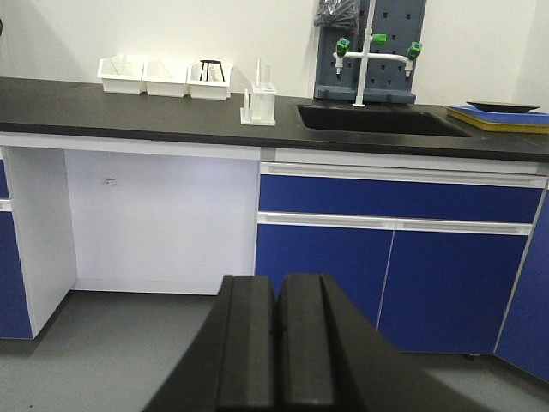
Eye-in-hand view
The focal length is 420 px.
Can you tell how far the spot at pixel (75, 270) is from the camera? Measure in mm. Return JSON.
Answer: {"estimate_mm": 1605}
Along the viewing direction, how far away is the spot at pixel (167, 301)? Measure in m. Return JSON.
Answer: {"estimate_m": 1.623}
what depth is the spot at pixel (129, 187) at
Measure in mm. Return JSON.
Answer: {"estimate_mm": 1507}
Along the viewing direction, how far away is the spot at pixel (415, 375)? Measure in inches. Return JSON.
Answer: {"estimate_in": 2.9}
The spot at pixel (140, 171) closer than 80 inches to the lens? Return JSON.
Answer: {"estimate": true}
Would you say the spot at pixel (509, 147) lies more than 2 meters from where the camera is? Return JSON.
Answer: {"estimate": false}
